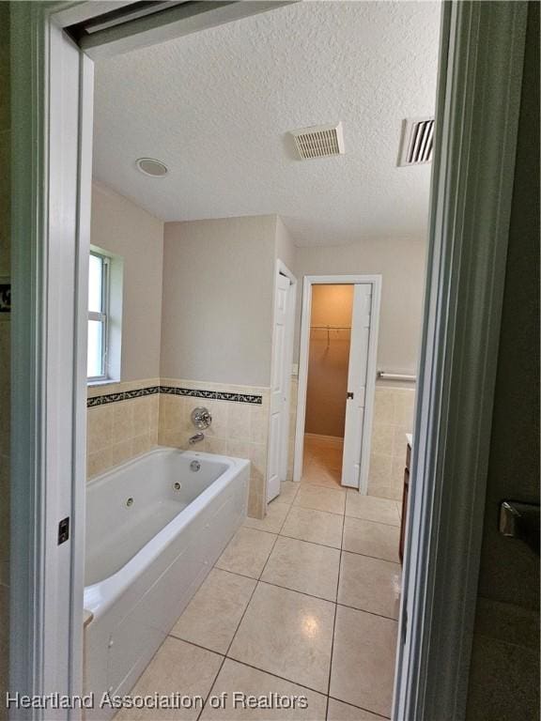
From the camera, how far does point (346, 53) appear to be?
40.1 inches

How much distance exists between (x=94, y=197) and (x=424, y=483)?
2.32 metres

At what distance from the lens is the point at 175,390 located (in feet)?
8.63

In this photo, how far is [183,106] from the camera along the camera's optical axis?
129cm

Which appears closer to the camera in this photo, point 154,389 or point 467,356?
point 467,356

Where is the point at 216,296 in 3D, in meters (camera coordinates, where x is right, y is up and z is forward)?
(-0.45, 0.54, 2.48)

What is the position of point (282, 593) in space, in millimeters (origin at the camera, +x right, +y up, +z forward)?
(68, -1348, 1705)

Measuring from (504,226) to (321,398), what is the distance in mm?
4329

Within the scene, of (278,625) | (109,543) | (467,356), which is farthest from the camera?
(109,543)

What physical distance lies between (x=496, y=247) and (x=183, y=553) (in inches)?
71.1

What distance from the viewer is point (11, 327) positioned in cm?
73

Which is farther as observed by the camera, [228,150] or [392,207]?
[392,207]

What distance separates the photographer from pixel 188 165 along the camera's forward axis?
172cm

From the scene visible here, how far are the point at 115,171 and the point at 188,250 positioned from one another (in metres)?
0.80

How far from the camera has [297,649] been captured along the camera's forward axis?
1.40 metres

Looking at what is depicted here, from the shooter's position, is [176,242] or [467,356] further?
[176,242]

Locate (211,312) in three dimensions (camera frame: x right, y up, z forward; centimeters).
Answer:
(-50, 41, 250)

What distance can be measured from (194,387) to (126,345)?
2.11 feet

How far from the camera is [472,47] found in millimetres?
431

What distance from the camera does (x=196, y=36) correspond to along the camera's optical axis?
99 cm

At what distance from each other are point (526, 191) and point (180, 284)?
8.05 ft

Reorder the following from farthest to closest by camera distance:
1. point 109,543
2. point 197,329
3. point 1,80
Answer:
1. point 197,329
2. point 109,543
3. point 1,80

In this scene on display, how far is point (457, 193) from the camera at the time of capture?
446mm
